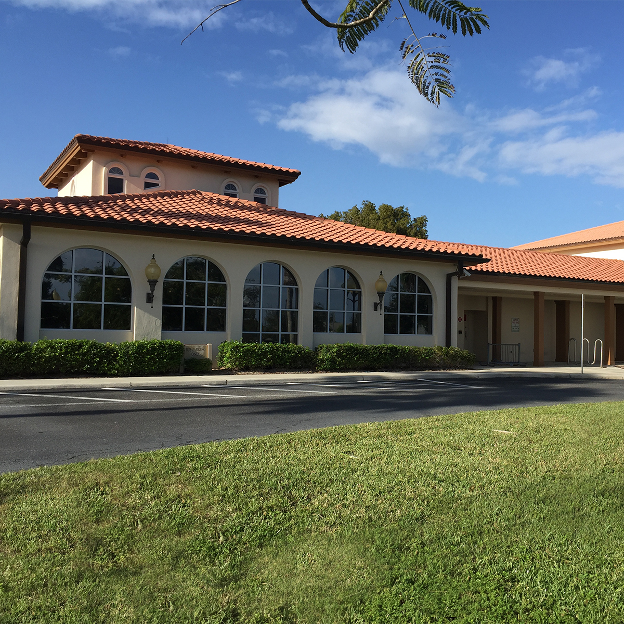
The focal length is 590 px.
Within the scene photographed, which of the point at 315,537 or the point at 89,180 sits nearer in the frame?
the point at 315,537

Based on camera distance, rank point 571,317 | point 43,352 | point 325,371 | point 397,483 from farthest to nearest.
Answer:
1. point 571,317
2. point 325,371
3. point 43,352
4. point 397,483

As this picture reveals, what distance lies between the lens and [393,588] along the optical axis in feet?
11.4

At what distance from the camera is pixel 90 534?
408 cm

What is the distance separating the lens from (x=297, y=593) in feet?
11.3

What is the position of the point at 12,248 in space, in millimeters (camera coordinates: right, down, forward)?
(-7293, -1552, 14258)

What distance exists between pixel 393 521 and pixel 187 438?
3496 millimetres

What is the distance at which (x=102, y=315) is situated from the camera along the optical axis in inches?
608

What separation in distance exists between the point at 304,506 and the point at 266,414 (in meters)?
4.56

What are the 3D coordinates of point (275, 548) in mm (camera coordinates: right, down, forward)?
(-246, 1614, 3986)

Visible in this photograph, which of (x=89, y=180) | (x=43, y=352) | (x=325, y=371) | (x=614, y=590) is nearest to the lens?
(x=614, y=590)

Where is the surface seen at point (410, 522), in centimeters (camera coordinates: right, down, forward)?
(74, 158, 439)

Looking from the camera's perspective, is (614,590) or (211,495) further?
(211,495)

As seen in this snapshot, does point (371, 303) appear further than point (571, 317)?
No

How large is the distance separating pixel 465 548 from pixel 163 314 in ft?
43.6

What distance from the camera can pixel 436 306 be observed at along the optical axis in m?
20.0

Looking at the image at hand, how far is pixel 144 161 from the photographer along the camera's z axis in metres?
21.2

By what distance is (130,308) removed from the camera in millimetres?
15812

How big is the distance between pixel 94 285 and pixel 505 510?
43.2 ft

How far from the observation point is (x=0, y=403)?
992cm

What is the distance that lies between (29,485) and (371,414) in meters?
5.36

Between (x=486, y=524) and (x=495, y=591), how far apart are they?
912mm

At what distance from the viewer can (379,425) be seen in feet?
25.6
